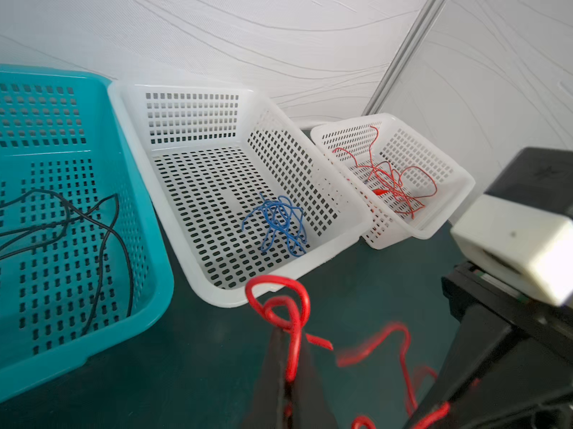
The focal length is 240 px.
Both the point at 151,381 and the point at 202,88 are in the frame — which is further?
the point at 202,88

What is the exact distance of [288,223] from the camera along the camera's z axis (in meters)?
0.41

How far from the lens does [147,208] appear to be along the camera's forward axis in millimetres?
231

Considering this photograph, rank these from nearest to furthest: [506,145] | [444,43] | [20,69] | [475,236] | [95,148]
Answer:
[475,236], [20,69], [95,148], [506,145], [444,43]

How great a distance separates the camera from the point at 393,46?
2.055 feet

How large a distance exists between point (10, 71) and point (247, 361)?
1.417ft

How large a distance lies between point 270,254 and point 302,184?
0.425 feet

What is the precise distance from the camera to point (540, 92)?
480mm

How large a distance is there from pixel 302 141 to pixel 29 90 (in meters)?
0.38

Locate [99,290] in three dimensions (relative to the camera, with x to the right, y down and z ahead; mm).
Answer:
(-198, 75, 256)

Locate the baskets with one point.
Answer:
(182,84)

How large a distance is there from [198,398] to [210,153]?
0.35m

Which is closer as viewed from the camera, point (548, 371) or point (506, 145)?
point (548, 371)

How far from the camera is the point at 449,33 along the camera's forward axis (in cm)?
57.5

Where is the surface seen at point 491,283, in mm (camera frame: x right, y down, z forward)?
(122, 38, 147)

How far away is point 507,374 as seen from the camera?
0.387ft

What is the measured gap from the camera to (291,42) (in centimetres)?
47.2

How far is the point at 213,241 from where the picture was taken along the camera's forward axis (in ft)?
1.14
